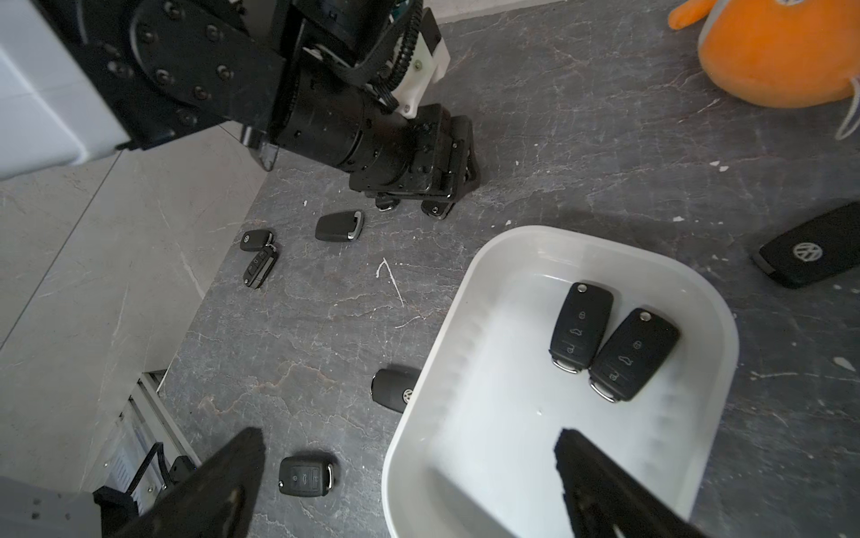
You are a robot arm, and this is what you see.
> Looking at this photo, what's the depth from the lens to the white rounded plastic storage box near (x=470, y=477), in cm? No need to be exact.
26
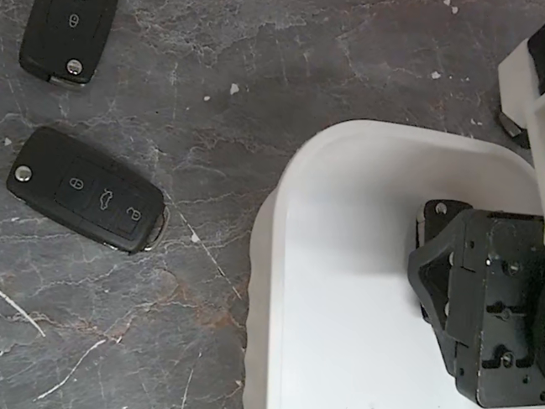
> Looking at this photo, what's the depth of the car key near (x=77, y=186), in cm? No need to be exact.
24
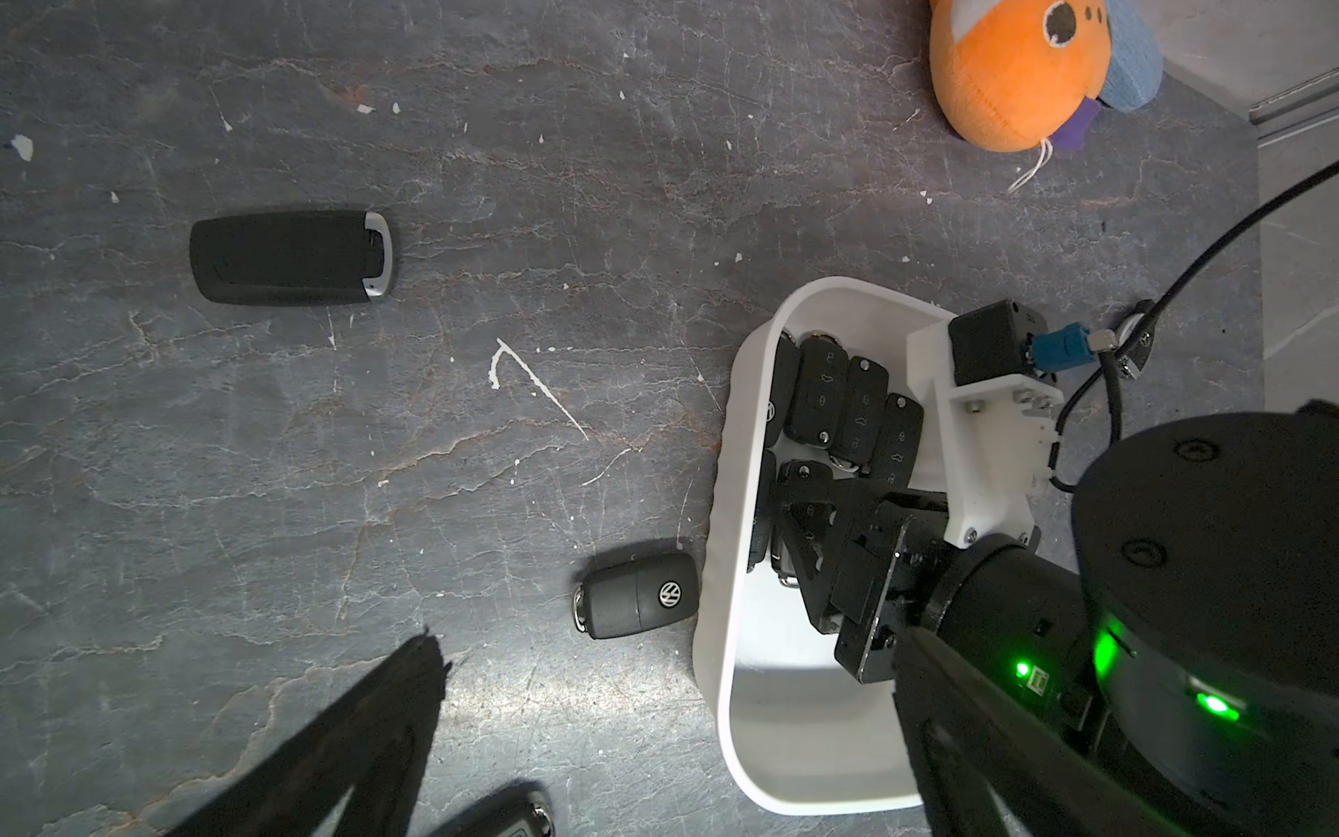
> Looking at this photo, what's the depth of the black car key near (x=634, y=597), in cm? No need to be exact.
25
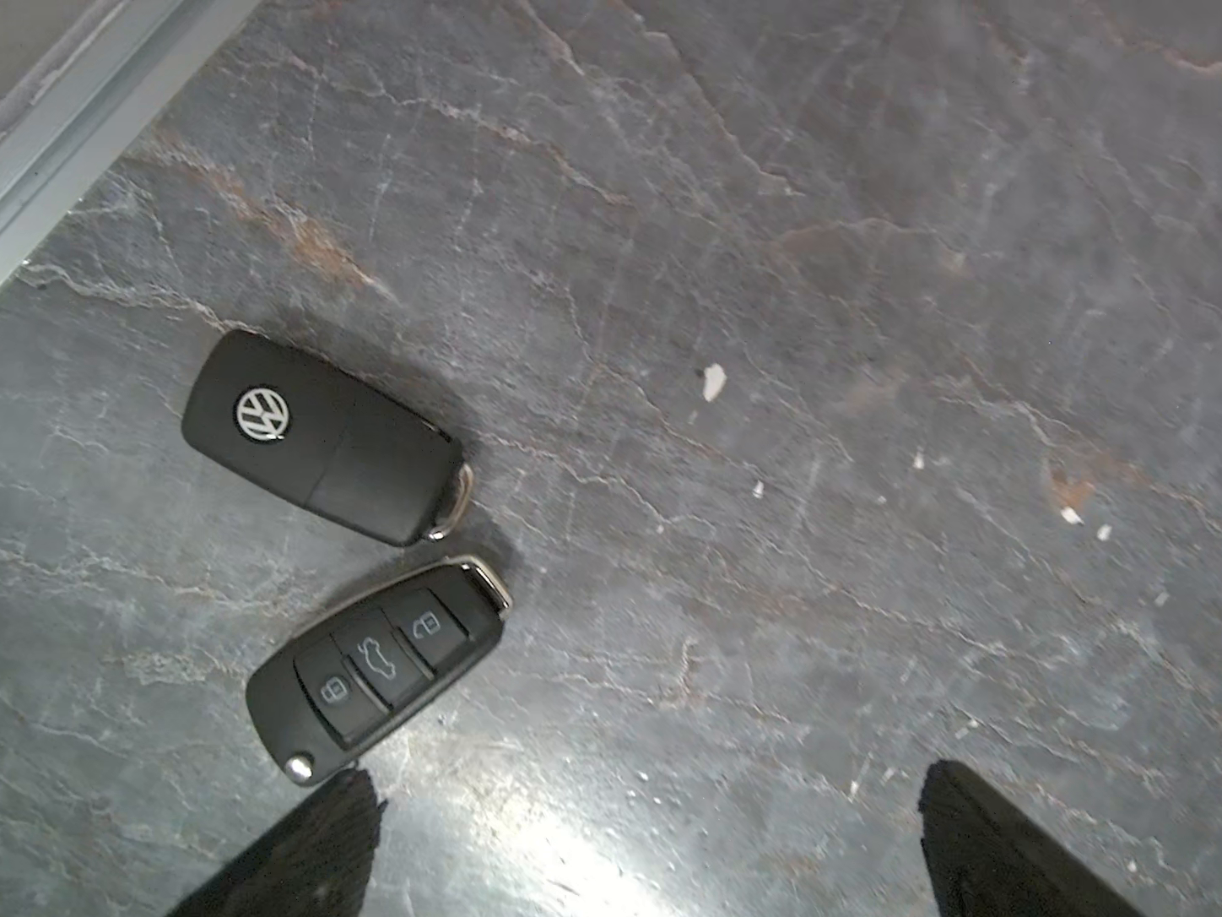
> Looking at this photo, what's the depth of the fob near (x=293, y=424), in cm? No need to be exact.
14
